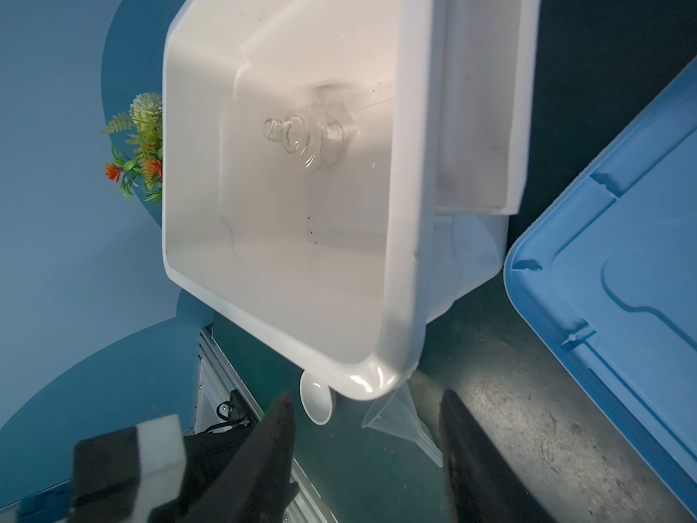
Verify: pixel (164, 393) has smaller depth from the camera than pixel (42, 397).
No.
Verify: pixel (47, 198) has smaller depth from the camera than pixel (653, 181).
No.
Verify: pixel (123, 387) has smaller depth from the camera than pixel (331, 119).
No.
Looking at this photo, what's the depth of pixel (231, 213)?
Roughly 359 millimeters.
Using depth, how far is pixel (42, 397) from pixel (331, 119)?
Roughly 759 millimeters.
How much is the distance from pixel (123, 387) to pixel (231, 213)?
Roughly 596 millimeters.
